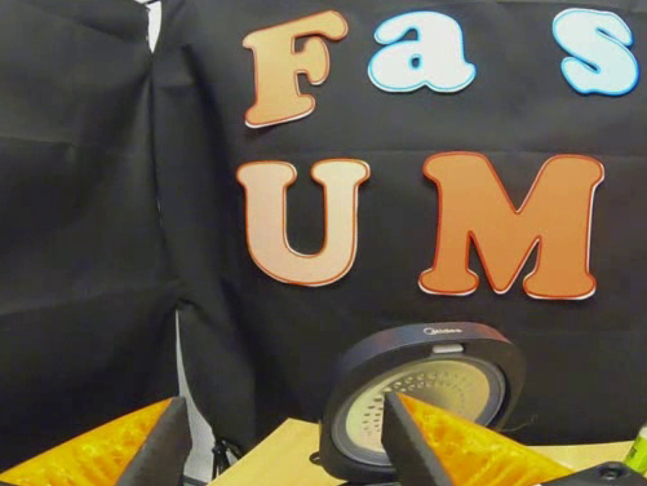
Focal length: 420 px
1. Guess how far point <13, 47> is from the lens. Give it in mm. Just the number.
602
2. Work out which of point <18, 66> and point <240, 363> is closer to the camera.
point <18, 66>
3. Which of point <549, 89> and point <456, 369> is the camera farther from?
point <549, 89>
4. Has point <584, 0> got more than 1100 mm of space between it and the camera? (yes/no)
no
